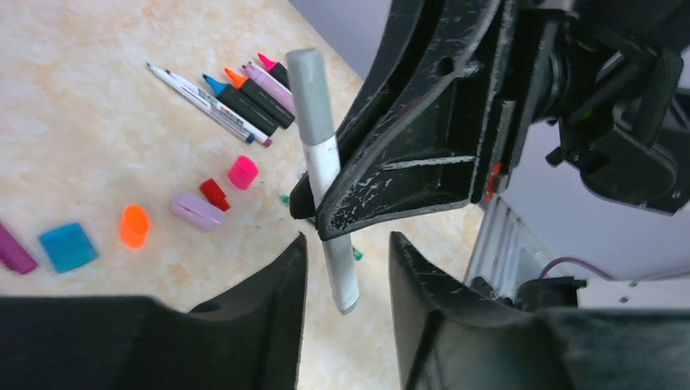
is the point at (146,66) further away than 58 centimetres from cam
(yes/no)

No.

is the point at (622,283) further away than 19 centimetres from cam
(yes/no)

Yes.

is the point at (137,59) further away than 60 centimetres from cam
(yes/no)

No.

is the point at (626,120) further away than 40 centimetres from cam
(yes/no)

No.

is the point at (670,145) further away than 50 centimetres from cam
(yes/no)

No.

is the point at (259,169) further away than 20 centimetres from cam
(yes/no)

Yes.

